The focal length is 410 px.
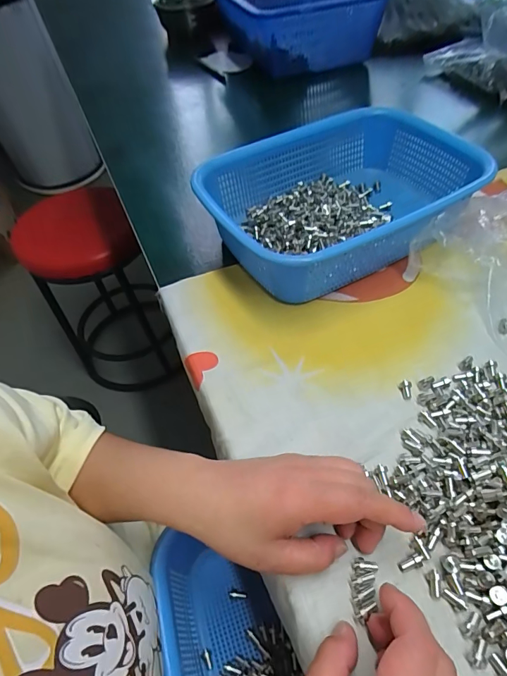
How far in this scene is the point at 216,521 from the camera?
0.777 feet

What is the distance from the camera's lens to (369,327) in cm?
38.6

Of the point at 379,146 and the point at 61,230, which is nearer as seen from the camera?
the point at 379,146

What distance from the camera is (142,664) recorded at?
22.3 centimetres

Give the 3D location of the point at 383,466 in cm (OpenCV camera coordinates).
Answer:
(9.7, 9.6, 28.6)

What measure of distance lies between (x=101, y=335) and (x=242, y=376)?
4.248 ft

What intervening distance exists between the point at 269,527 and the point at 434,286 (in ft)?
0.98

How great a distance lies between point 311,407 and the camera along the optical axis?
335 mm

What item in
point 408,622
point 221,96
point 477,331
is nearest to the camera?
point 408,622

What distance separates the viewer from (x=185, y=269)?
0.46 m

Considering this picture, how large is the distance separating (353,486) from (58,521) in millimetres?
175

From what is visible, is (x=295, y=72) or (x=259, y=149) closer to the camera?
(x=259, y=149)

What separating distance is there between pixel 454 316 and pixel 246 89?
2.198 ft

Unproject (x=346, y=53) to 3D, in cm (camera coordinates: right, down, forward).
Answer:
(17.7, -52.0, 79.8)

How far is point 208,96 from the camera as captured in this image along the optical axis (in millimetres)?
853

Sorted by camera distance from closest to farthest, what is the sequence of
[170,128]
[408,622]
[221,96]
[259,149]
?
1. [408,622]
2. [259,149]
3. [170,128]
4. [221,96]

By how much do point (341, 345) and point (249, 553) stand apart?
206 mm

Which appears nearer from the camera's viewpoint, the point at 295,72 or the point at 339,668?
the point at 339,668

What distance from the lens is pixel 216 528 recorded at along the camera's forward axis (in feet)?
0.78

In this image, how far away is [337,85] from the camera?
2.583ft

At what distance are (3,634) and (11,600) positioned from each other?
14 millimetres

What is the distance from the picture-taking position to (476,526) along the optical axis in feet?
0.81

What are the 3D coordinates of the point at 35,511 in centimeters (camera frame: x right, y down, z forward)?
(-12.2, 9.9, 23.0)
